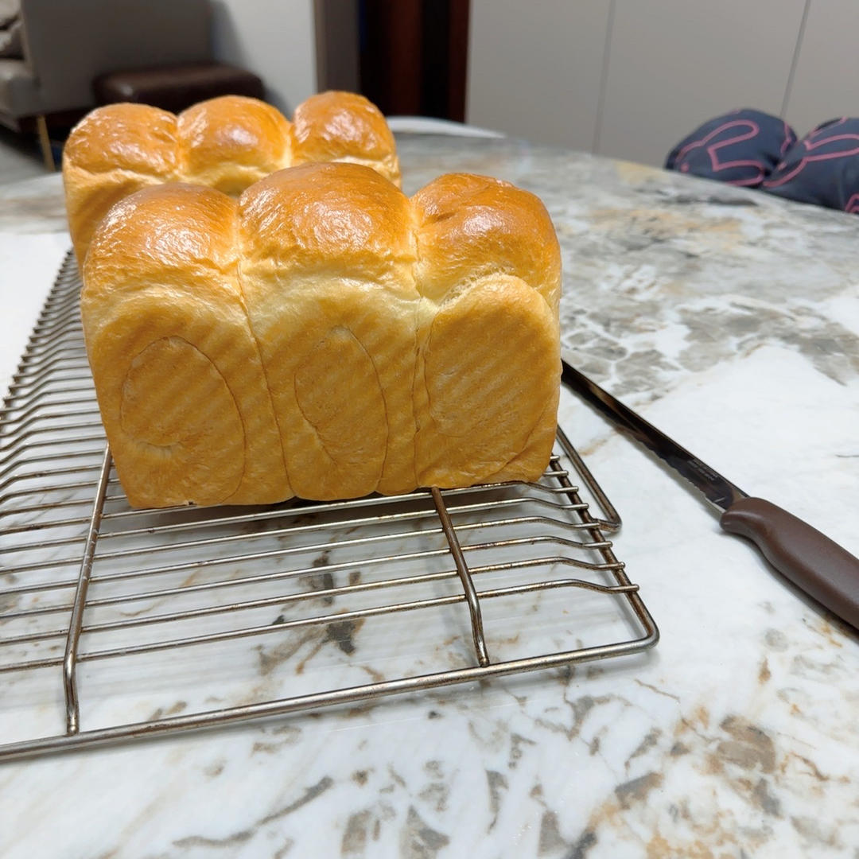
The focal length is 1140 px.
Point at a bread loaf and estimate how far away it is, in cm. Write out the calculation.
Location: (322, 335)
Edge pixels: (88, 349), (556, 324)
Size in pixels = √((556 - 88)² + (349 - 324)²) = 469 px
Actual size ≈ 20.1 cm
Depth = focal length × actual size / size in pixels = 1140 × 20.1 / 469 = 48.9 cm
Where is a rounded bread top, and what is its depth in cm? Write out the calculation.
Location: (326, 222)
Edge pixels: (240, 215), (412, 230)
Size in pixels = √((412 - 240)² + (230 - 215)²) = 173 px
Actual size ≈ 7.3 cm
Depth = focal length × actual size / size in pixels = 1140 × 7.3 / 173 = 48.1 cm
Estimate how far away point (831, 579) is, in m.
0.465
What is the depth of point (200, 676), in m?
0.440
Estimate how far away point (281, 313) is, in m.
0.477
